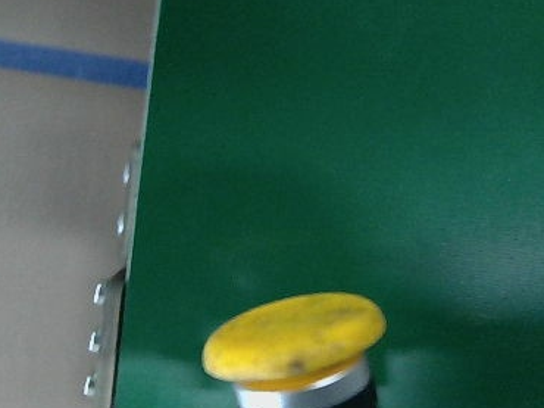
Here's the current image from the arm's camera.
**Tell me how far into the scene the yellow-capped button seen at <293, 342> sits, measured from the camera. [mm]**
144

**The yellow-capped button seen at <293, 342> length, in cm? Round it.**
4

